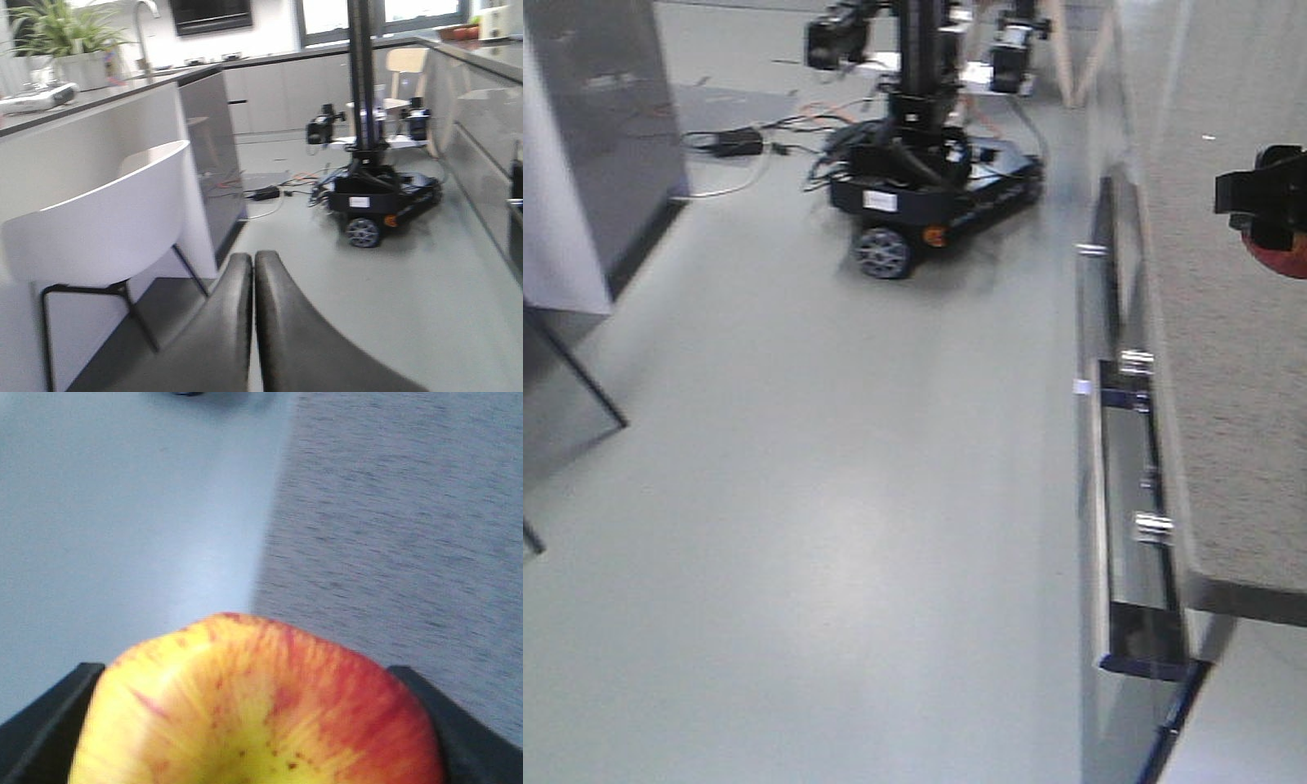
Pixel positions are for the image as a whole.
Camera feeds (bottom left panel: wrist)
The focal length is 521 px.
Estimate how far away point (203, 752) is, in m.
0.083
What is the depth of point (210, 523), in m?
1.498
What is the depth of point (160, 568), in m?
1.415
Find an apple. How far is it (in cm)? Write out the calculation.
Position in the image: (255, 746)
Edge pixels: (82, 728), (432, 728)
Size in pixels = 432 − 82 = 350 px
Physical size ≈ 6.1 cm
Distance from the camera = focal length × physical size / size in pixels = 521 × 6.1 / 350 = 9.1 cm
